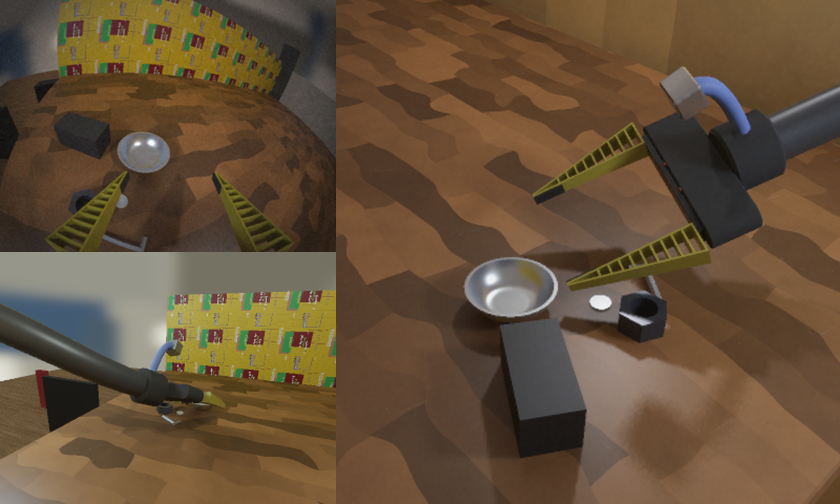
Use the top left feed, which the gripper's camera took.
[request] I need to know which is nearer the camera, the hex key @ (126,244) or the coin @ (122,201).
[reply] The hex key, I think.
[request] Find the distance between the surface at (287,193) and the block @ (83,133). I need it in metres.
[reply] Roughly 0.415 m.
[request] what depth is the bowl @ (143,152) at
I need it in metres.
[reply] Approximately 0.207 m.
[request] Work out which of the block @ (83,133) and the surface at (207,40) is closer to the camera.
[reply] The block @ (83,133) is closest.
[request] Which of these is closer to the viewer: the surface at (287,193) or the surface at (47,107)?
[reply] The surface at (287,193).
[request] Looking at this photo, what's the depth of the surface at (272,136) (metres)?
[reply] It's 0.366 m away.
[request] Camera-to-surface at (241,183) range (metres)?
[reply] Looks like 0.196 m.
